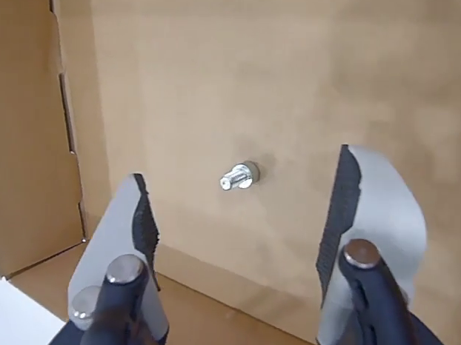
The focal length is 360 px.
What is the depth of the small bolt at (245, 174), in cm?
17.2
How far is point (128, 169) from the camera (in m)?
0.23
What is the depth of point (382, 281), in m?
0.08
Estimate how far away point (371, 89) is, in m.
0.14
